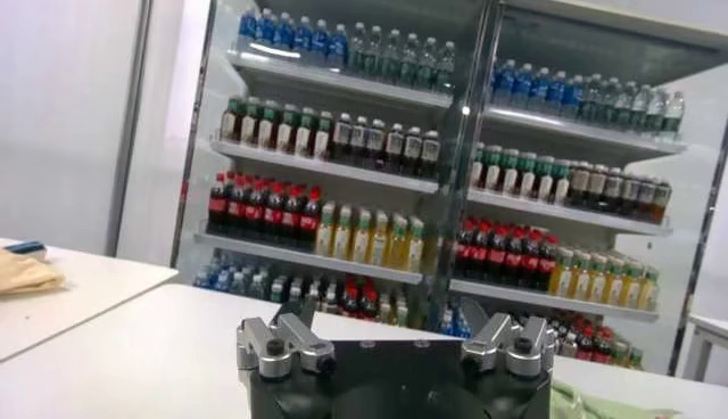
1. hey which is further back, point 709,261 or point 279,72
point 709,261
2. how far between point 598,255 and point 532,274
0.32 m
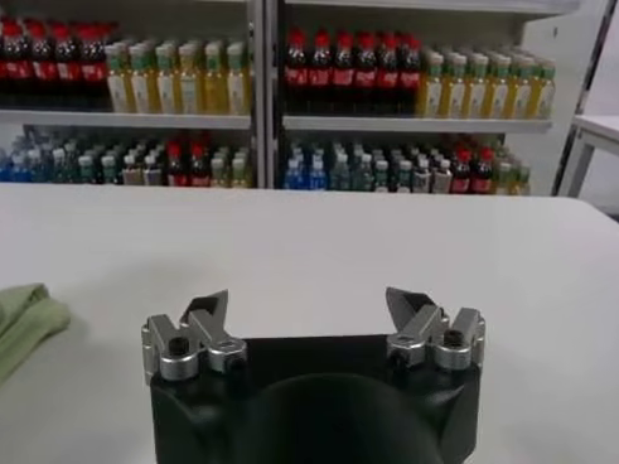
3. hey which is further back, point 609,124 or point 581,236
point 609,124
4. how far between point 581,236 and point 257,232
0.38 m
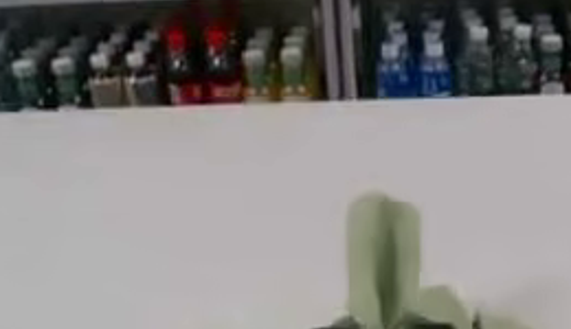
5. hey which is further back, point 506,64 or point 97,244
point 506,64
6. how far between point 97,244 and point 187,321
0.09 m
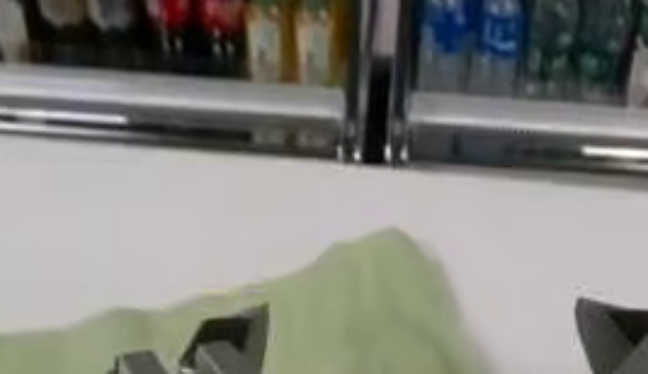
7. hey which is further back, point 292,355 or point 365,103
point 365,103
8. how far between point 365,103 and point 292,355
0.90 m
